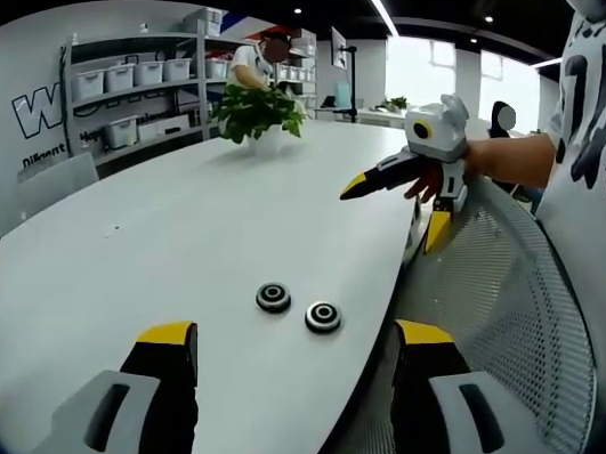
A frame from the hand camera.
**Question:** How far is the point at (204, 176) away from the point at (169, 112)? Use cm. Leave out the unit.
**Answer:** 249.0

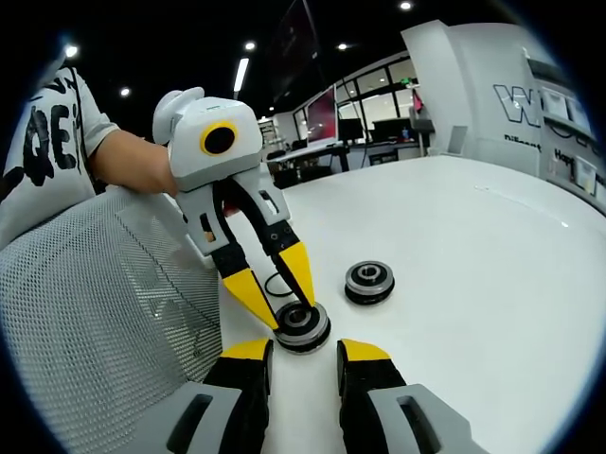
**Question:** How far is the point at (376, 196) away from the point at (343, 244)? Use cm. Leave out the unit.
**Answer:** 20.5

